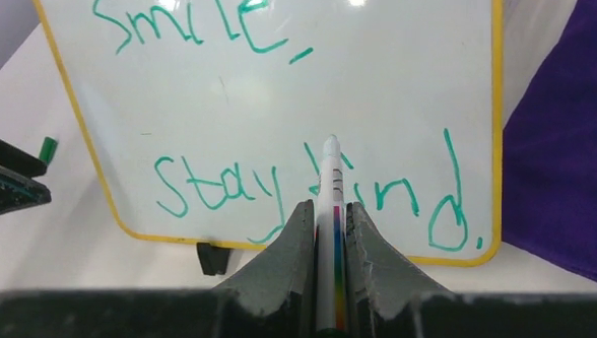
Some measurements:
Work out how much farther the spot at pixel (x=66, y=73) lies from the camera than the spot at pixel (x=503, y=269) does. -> 6.0 cm
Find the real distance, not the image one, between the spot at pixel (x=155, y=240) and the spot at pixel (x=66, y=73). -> 16.5 cm
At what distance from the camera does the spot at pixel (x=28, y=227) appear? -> 53.0 cm
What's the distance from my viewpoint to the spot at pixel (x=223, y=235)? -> 38.9 cm
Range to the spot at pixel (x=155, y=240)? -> 42.8 cm
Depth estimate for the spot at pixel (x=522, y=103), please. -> 37.2 cm
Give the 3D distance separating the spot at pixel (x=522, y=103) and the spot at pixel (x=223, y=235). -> 28.8 cm
